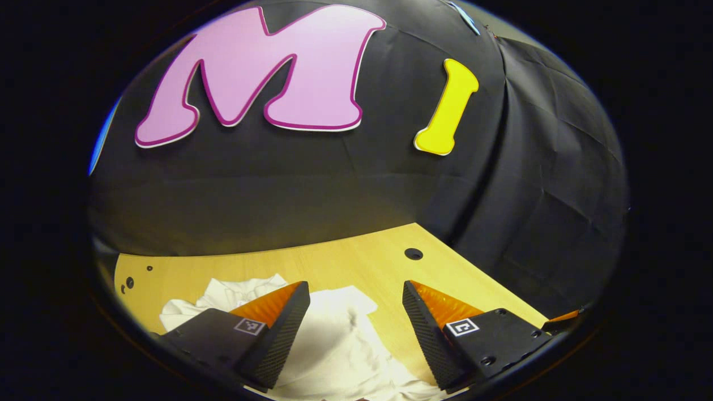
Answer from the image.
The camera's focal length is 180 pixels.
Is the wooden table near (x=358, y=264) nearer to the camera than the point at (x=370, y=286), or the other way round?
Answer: point at (x=370, y=286)
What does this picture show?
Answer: A fisheye view past two gripper fingers shows a crumpled white cloth on a light wood surface, with a large pink letter M and a yellow letter I on a dark backdrop.
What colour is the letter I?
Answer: Yellow
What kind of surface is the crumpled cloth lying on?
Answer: It is lying on a light wooden tabletop with a few dark round holes or spots.
